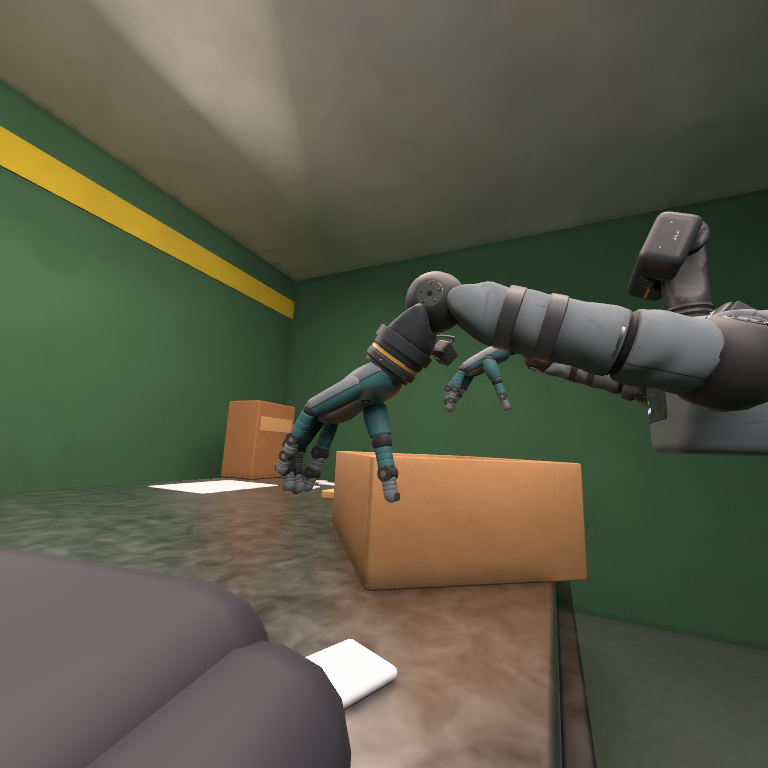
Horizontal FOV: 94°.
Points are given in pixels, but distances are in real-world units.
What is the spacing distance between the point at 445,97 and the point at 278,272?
237.0 centimetres

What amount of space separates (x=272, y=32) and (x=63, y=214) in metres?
1.549

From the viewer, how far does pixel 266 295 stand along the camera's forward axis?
11.563 feet

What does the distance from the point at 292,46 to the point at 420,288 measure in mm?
1985

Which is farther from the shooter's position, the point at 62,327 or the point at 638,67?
the point at 62,327

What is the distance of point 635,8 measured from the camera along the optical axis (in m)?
1.443

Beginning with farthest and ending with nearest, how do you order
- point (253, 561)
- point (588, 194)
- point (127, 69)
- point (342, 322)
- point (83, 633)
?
point (342, 322), point (588, 194), point (127, 69), point (253, 561), point (83, 633)

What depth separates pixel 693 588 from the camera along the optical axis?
84.85 inches

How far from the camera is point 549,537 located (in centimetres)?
68.0

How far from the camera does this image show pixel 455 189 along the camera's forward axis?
2.479 meters

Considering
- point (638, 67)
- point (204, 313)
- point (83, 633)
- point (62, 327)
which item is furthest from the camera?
point (204, 313)

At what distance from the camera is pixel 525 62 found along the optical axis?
1658 millimetres

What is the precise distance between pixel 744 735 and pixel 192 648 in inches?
89.02

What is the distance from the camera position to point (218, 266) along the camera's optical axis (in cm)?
301.7

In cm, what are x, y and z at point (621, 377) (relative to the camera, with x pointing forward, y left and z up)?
(30.6, -20.3, 0.6)

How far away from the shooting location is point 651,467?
7.695 feet

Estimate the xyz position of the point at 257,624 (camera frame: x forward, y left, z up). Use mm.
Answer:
(167, 59, -112)

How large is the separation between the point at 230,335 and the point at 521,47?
2701 millimetres

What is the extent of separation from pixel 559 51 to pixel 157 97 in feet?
6.611

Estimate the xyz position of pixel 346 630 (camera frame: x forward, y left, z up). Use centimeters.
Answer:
(46.1, 4.8, -31.8)

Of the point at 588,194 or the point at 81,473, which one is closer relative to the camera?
the point at 81,473

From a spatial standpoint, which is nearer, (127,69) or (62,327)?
(127,69)

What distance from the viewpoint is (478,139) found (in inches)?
81.73
